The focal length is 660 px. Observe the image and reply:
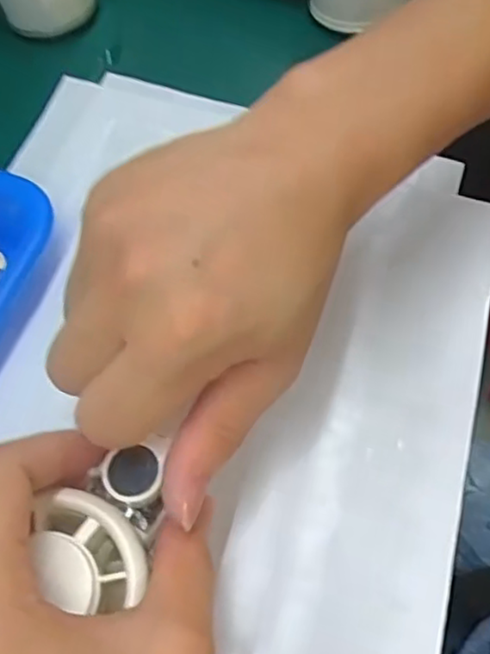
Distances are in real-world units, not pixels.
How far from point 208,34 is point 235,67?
2.6 centimetres

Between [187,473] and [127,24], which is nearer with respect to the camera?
[187,473]

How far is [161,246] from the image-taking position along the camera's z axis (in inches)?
7.06

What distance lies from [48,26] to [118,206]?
0.233 meters

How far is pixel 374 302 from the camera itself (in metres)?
0.285

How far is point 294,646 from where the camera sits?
23.1cm

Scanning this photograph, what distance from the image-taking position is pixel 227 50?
0.384m

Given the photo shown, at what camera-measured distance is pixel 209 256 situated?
7.13 inches

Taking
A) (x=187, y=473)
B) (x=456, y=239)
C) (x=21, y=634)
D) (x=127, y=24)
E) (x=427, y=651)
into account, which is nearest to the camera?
(x=21, y=634)

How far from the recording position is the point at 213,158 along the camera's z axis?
20.0 centimetres

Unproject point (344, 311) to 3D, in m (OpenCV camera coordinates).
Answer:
(0.042, -0.007, 0.282)

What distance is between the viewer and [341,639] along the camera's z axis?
23.3cm

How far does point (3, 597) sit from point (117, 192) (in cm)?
10.9

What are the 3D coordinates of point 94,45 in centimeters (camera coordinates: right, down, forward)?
(-9.3, -17.4, 39.6)

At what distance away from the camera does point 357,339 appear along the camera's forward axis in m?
0.280

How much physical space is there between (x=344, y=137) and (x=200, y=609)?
144mm

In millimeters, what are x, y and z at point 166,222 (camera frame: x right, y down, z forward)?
(-22, -29, 184)

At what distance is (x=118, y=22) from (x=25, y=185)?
6.27 inches

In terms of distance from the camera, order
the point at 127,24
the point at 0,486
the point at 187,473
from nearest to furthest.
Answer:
1. the point at 0,486
2. the point at 187,473
3. the point at 127,24

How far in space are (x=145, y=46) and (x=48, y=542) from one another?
30.8cm

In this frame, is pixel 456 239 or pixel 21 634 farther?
pixel 456 239

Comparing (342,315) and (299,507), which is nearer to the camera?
(299,507)

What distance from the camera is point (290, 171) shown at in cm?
20.0
